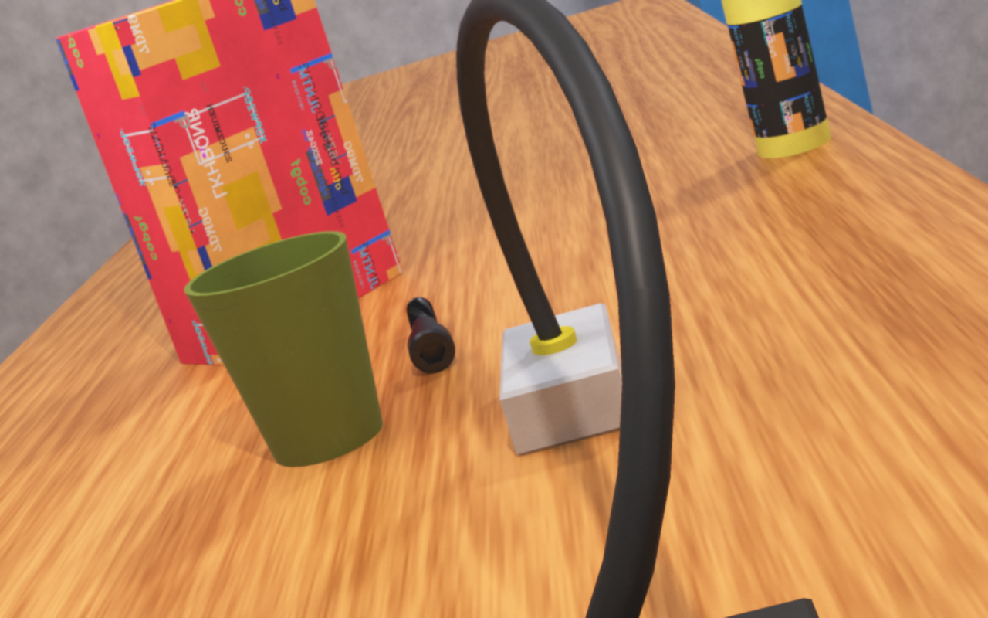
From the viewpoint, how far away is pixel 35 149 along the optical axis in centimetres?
306.4

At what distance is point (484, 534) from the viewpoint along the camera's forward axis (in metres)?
0.52

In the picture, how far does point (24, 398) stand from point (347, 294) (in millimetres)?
381

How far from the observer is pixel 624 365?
278 mm

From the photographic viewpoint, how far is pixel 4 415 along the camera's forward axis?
0.89 meters

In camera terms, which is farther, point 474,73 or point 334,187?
point 334,187

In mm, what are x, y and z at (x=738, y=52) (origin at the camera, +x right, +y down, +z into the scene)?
(168, -176, 925)

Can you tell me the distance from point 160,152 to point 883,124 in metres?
0.49

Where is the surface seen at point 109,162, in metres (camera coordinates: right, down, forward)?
(-0.238, -0.091, 0.835)

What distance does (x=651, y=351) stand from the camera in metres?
0.28

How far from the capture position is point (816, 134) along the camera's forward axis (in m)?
0.93

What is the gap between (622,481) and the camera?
10.88 inches

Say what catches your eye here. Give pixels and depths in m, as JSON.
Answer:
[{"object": "box", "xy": [225, 142], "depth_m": 0.829}]

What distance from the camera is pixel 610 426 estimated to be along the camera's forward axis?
1.887 ft

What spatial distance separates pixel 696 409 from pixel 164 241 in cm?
39.7

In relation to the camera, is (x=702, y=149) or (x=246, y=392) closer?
(x=246, y=392)

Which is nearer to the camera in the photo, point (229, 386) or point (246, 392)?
point (246, 392)

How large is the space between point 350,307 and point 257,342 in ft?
0.16
